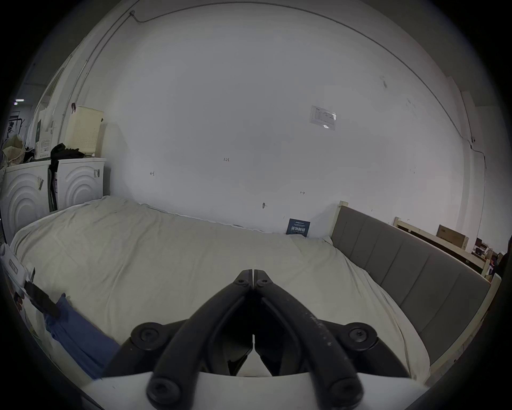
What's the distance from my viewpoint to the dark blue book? 46.4 in
